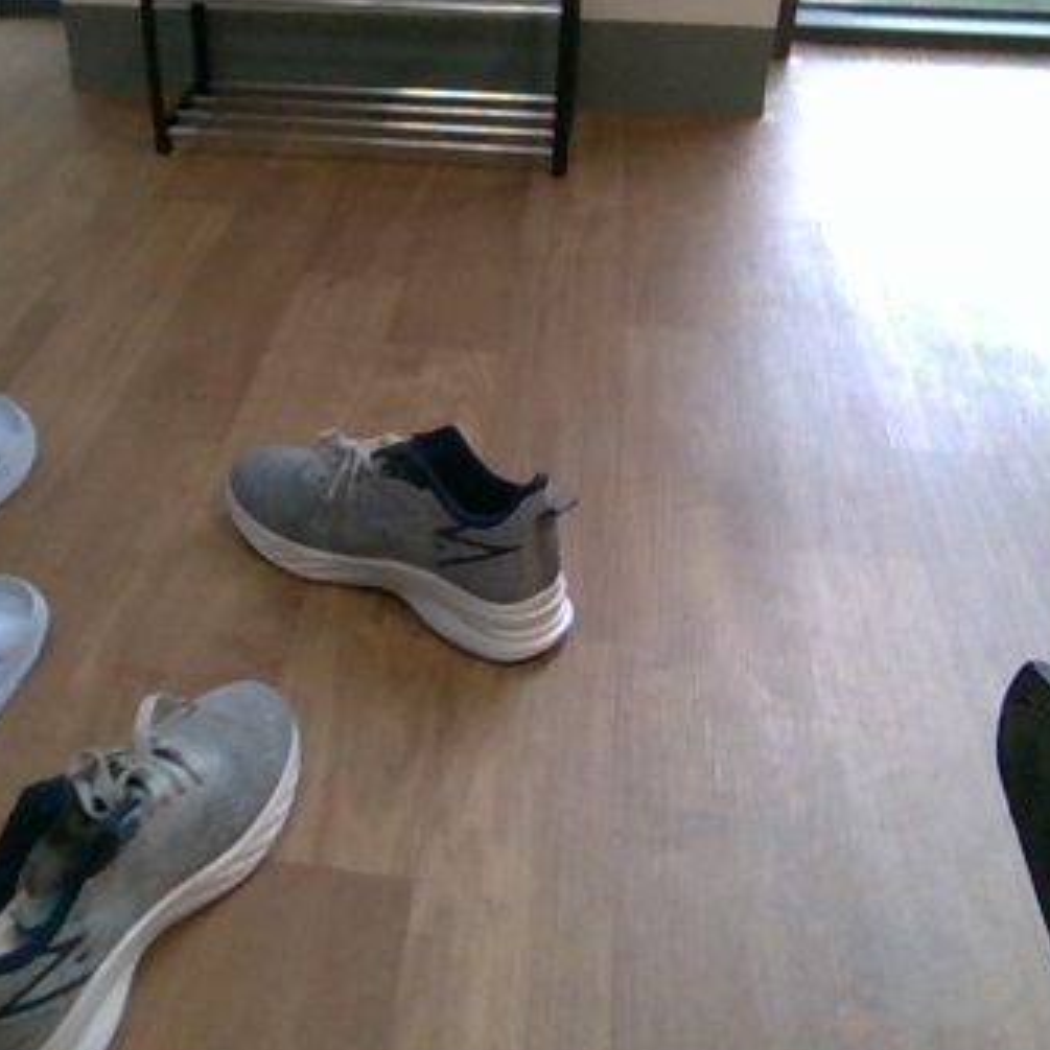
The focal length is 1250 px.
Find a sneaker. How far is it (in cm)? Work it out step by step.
Pixel: (114, 850)
Edge pixels: (5, 832), (147, 944)
Apparent span = √((147 − 5)² + (944 − 832)²) = 181 px
True span ≈ 8.9 cm
Distance = focal length × true span ÷ apparent span = 1250 × 8.9 ÷ 181 = 61.5 cm
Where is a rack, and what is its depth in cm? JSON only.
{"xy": [484, 117], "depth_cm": 169.1}
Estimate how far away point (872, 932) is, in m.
0.648
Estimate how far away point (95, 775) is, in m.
0.627
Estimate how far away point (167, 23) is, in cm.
173.7
